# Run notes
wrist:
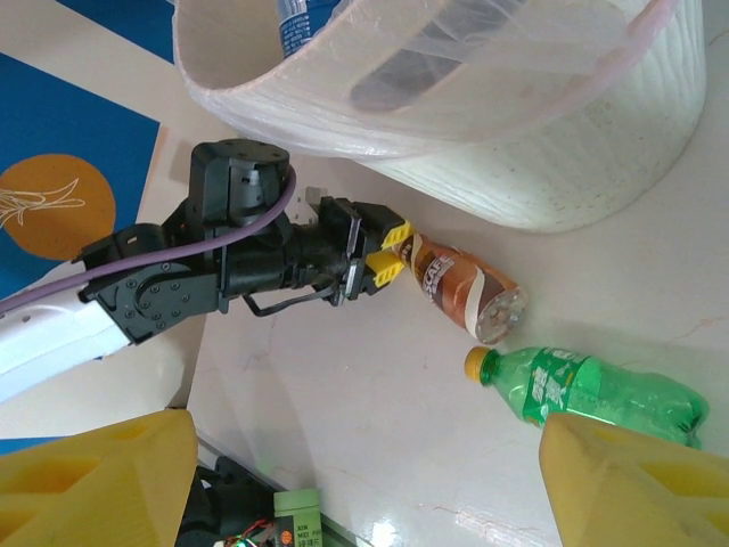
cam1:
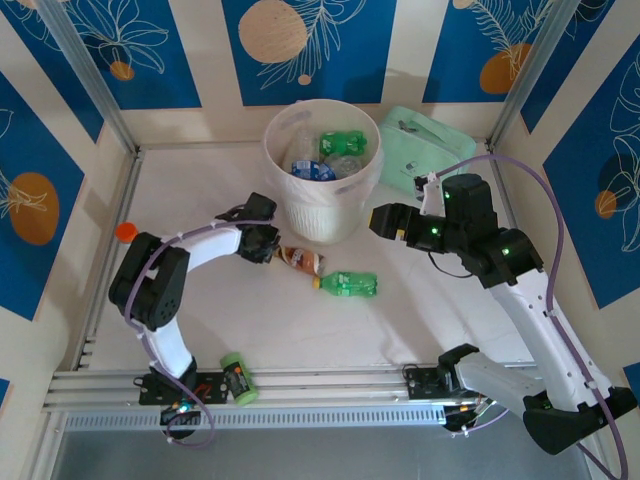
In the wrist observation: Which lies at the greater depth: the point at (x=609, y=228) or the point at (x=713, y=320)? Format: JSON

{"estimate": "point at (x=609, y=228)"}

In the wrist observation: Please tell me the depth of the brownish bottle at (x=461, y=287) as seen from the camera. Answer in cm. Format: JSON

{"estimate_cm": 37.0}

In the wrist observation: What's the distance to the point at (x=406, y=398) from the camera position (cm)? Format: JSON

{"estimate_cm": 45.7}

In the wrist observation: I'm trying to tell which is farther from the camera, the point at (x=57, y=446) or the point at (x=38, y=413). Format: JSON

{"estimate": "point at (x=38, y=413)"}

